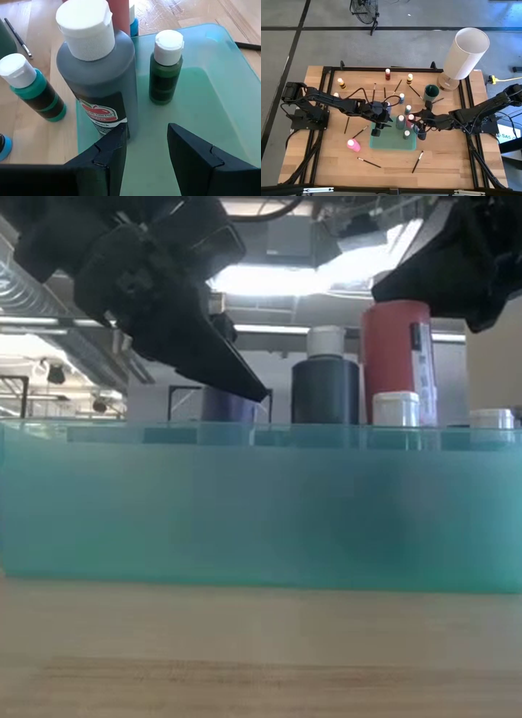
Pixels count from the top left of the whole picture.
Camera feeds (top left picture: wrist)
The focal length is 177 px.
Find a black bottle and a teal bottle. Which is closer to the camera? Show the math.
Black bottle: at (96, 81), depth ≈ 10.0 cm
Teal bottle: at (31, 89), depth ≈ 17.6 cm
Comparison: 10.0 < 17.6
Closer to the camera: black bottle
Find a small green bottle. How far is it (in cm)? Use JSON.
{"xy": [166, 68], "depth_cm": 17.8}
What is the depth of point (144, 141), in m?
0.217
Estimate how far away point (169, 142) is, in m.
0.098
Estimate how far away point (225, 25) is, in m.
0.310
